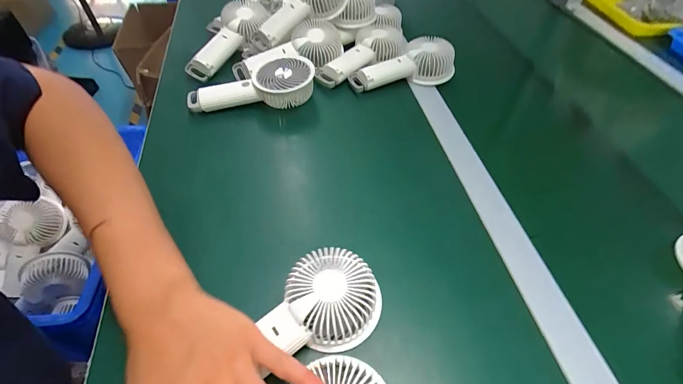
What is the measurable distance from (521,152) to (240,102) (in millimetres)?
989

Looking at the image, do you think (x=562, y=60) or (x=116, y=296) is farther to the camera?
(x=562, y=60)

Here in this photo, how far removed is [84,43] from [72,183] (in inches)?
72.39

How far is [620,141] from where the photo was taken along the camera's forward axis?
1.02m

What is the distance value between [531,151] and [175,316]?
1.19 meters

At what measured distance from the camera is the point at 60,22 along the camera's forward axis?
1710 mm

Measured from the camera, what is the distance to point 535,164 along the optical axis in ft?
3.81

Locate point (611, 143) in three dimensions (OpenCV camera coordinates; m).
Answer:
(0.826, -0.148, 1.037)

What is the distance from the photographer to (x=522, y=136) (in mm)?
1095

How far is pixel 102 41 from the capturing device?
62.34 inches

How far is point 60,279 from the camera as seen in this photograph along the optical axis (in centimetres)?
51.4

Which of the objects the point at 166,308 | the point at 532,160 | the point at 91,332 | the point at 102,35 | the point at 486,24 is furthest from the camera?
the point at 102,35

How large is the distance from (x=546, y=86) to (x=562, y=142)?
0.731ft

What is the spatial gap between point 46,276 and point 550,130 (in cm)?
128.0

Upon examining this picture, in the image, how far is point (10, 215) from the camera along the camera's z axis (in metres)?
0.53

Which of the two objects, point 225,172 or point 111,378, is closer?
point 111,378

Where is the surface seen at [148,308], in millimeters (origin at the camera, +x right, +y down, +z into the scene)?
(-143, 87, 252)

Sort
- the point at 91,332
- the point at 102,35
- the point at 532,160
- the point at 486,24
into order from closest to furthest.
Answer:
the point at 91,332 < the point at 486,24 < the point at 532,160 < the point at 102,35

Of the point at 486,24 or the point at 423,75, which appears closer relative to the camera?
the point at 423,75

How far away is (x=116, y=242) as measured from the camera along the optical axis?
0.26 metres

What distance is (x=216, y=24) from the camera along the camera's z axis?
53.9 cm

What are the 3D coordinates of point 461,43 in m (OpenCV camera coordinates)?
(0.305, -0.377, 0.860)

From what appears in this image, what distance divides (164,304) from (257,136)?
0.29 metres
